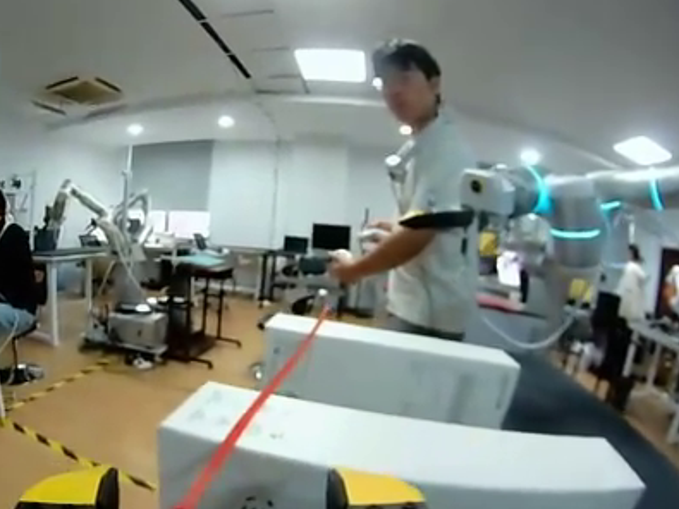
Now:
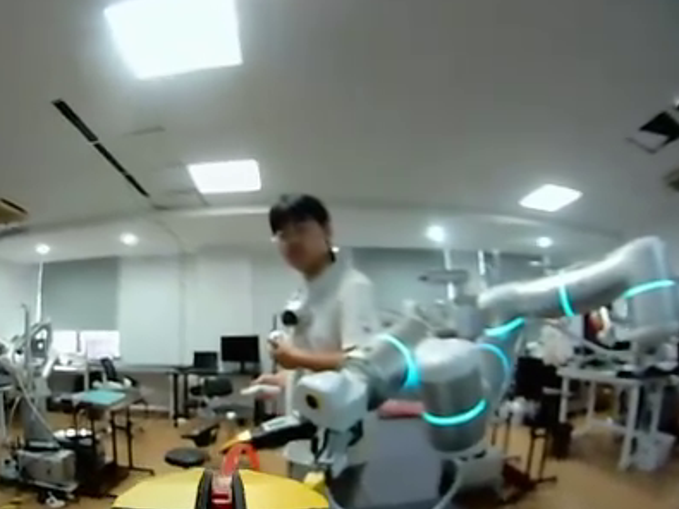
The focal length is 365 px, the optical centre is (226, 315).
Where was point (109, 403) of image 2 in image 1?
[209, 265]
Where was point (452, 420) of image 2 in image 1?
[577, 235]
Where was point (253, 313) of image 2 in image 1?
[347, 204]
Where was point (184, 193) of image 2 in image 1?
[288, 77]
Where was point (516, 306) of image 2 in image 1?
[614, 190]
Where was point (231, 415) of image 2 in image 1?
[322, 292]
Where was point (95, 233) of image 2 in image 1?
[191, 114]
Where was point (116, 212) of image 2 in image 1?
[215, 93]
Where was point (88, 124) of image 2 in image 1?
[196, 3]
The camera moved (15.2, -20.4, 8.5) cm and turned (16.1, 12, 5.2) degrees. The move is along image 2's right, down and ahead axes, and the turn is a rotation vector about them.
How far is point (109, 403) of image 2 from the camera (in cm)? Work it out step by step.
Match in image 1: (209, 265)
Lens distortion: too large to triangulate
Depth by eye ≈ 225.1 cm
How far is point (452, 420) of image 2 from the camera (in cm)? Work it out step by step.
Match in image 1: (577, 235)
Lens distortion: too large to triangulate
Depth by eye ≈ 43.6 cm
